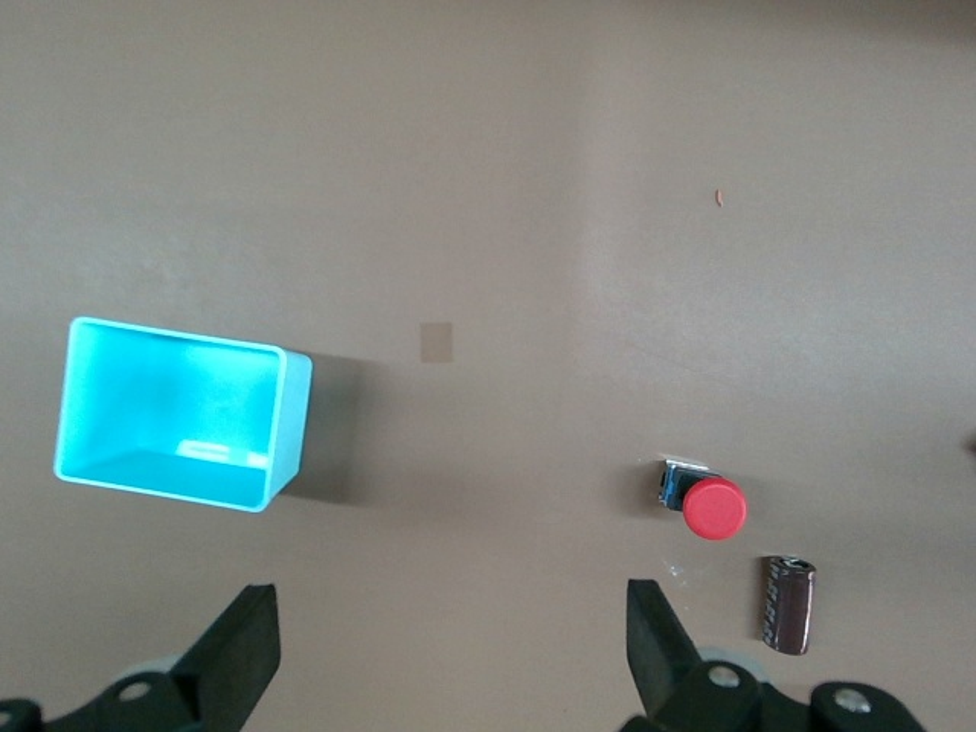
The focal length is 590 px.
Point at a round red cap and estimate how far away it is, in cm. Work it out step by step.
Location: (717, 510)
Opposite edges: (682, 508), (746, 508)
Apparent size = 746 - 682 = 64 px
True size ≈ 3.8 cm
Distance = focal length · true size / apparent size = 590 · 3.8 / 64 = 35.0 cm
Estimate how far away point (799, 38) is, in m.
0.417
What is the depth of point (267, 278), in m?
0.443
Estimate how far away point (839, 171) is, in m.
0.419
